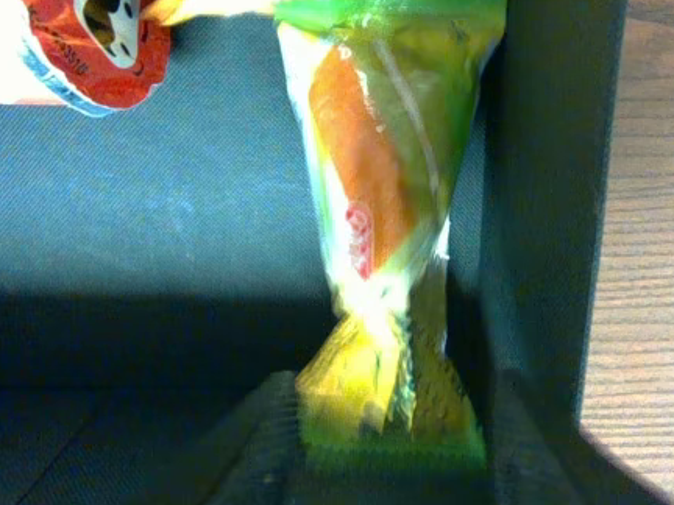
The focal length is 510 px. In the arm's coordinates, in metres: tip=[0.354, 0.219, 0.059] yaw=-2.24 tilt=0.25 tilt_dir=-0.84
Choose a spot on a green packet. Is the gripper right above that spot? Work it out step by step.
Green packet: pixel (386, 47)
Where the gripper would land: (385, 345)
Offset right in the picture ≈ 0.001 m
Offset up in the picture ≈ 0.072 m
Picture right, in the arm's axes = (cos(yaw), sin(yaw)) = (cos(-2.24), sin(-2.24)) = (-0.620, -0.784)
Picture up, in the arm's axes = (-sin(yaw), cos(yaw)) = (0.784, -0.620)
Move = offset right · picture right + offset up · picture up = 0.001 · (-0.620, -0.784) + 0.072 · (0.784, -0.620) = (0.056, -0.045) m
Target = tip + move = (0.354, 0.219) + (0.056, -0.045) = (0.410, 0.174) m
Distance to move = √(0.056² + (-0.045)²) = 0.072 m
Lined up (within 0.02 m)? 0.072 ≥ 0.02, so no
